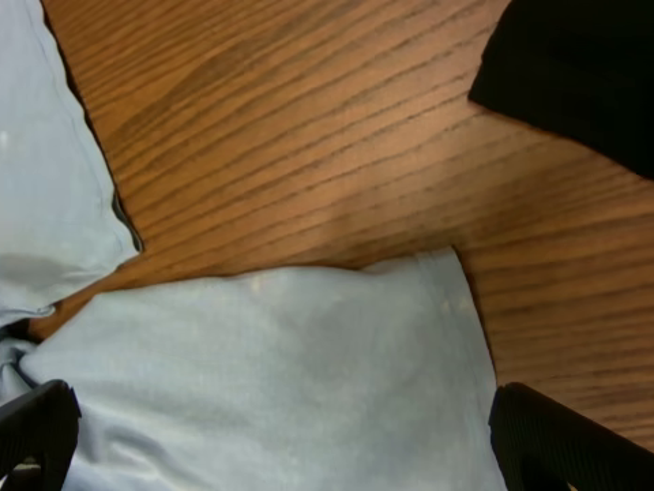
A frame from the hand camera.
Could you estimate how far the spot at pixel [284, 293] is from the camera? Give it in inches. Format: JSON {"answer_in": 8.7}
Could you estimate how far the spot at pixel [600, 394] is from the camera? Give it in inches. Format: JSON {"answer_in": 7.6}
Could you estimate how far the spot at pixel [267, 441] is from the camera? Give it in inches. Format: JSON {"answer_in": 9.4}
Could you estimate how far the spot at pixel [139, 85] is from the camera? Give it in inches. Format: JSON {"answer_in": 8.7}
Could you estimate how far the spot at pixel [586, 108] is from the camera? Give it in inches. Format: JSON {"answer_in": 6.6}
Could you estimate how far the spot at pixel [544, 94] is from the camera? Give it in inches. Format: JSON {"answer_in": 6.7}
